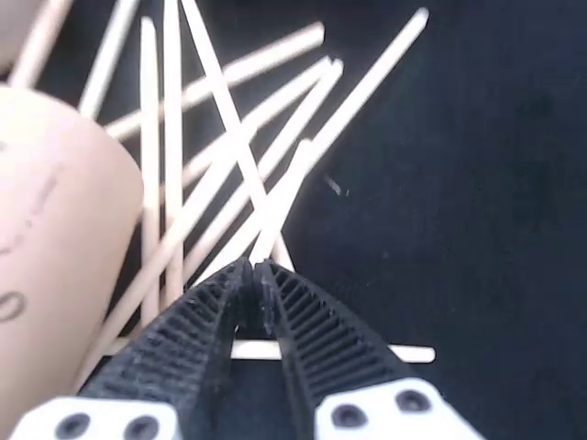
Let me know the depth of the spot at pixel column 149, row 246. In millimetres, please. A rough figure will do. Format: JSON -> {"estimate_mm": 146}
Is it the spot at pixel column 154, row 22 or the spot at pixel column 318, row 321 that's closer to the camera? Format: JSON -> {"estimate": "spot at pixel column 318, row 321"}
The spot at pixel column 330, row 263: more than 80 millimeters from the lens or not? Format: JSON -> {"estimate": true}
How far from the camera would you say the spot at pixel column 332, row 389 is, in millimetres? A rough figure will do. Format: JSON -> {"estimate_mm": 84}
Please report the distance between the lens and the spot at pixel column 319, row 100. In millimetres, please. A rough figure will do. Format: JSON -> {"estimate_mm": 165}
